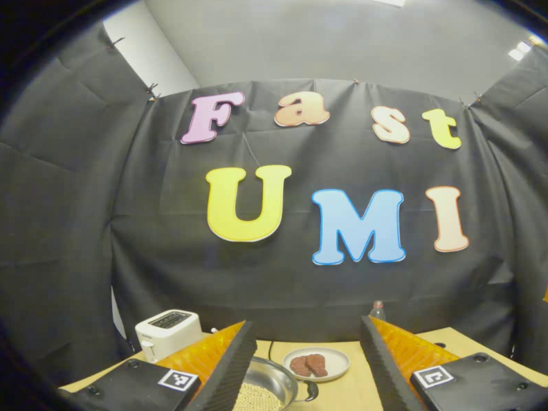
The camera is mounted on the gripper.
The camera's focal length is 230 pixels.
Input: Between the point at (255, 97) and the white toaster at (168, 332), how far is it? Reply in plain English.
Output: It's about 131.4 centimeters.
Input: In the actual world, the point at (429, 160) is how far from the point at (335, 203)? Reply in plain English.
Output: Looks like 57.4 centimeters.
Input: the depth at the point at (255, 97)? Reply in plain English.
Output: Around 115.2 centimeters.
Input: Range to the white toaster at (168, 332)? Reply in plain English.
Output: That's 48.3 centimeters.
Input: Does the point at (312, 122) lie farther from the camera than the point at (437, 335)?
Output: Yes
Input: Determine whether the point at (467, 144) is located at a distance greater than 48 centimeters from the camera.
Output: Yes
